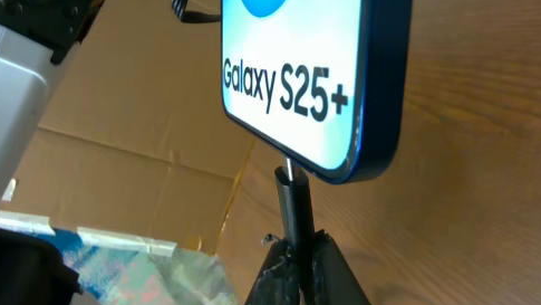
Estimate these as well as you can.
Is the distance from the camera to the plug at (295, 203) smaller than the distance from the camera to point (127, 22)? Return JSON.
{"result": true}
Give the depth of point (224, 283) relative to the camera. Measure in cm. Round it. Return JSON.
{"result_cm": 106}
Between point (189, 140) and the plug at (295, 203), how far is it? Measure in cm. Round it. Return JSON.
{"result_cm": 86}
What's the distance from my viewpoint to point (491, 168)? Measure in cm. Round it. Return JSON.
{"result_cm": 34}
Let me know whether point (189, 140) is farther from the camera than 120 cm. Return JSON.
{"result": false}
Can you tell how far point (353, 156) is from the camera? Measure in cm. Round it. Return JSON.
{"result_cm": 6}
